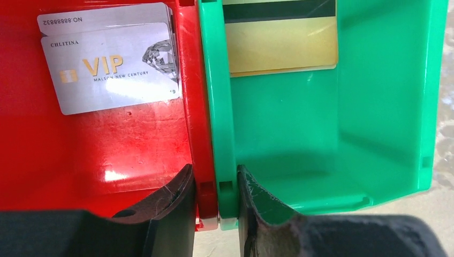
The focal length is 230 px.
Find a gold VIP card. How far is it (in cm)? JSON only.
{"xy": [111, 72], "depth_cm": 17.2}
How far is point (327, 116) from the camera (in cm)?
20.7
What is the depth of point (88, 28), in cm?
16.5
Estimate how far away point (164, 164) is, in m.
0.193
